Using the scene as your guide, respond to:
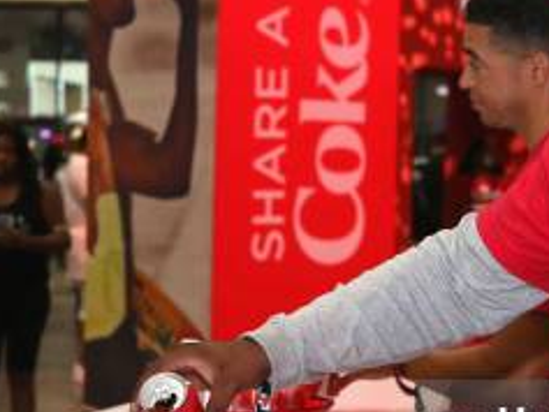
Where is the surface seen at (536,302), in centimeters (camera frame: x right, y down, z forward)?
(39, 14, 261)

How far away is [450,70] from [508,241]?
429cm

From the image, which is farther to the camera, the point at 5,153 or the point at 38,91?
the point at 38,91

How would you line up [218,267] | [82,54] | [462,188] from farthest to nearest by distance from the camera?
[82,54]
[462,188]
[218,267]

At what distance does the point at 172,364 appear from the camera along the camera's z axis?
246 cm

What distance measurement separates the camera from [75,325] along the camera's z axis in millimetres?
11651

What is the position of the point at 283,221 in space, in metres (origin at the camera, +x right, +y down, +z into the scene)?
(0.03, 0.05, 5.88)

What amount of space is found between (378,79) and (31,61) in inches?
266

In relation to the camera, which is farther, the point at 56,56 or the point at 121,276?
the point at 56,56

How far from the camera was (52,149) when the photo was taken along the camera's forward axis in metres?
12.1

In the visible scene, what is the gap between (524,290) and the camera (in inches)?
102

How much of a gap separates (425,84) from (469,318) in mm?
7046

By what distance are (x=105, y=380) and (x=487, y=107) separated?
2562 mm

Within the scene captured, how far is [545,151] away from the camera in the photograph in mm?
2459

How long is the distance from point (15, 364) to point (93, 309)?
4.82ft

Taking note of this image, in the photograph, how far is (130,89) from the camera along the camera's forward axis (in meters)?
6.06

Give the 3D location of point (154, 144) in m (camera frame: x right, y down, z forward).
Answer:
(-0.40, -0.20, 5.94)

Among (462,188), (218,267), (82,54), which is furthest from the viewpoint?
(82,54)

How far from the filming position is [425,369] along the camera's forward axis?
128 inches

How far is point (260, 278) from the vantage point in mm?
5824

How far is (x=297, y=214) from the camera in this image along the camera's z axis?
592 cm

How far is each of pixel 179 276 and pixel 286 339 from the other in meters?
3.31

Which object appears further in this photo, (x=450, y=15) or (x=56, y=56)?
(x=56, y=56)
